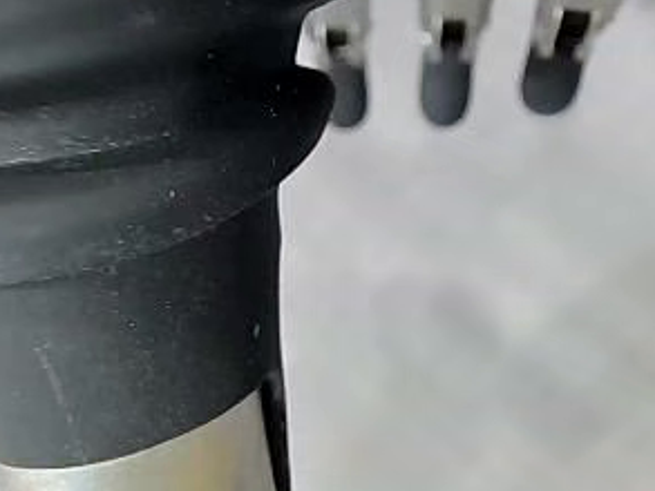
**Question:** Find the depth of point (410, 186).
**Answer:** 603 mm

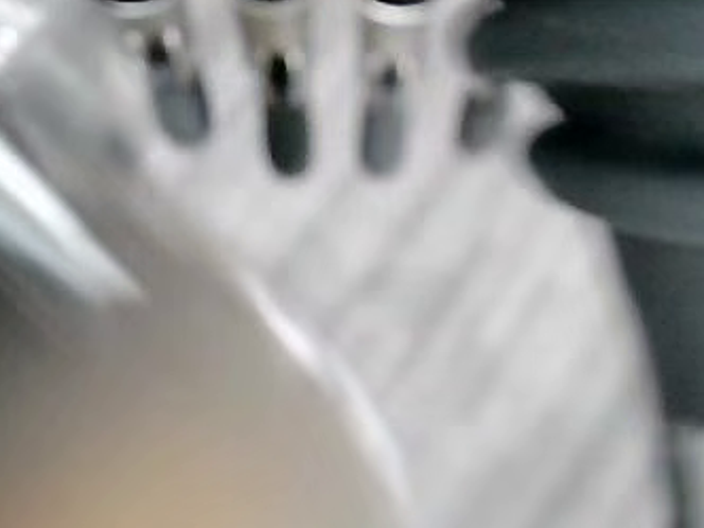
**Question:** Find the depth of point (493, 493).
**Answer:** 759 mm

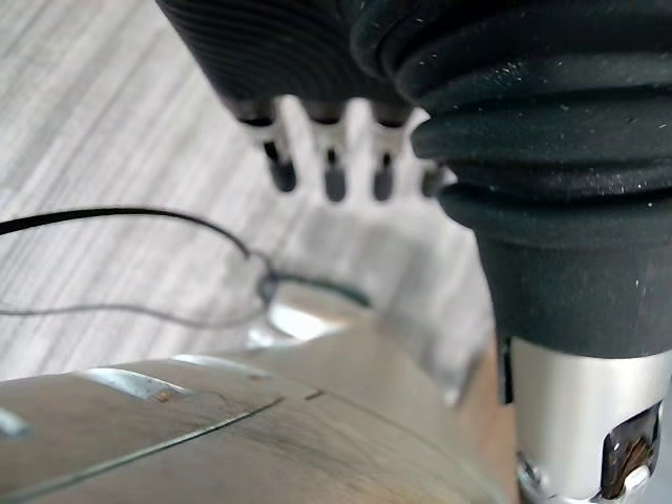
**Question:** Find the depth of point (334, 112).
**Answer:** 120 mm

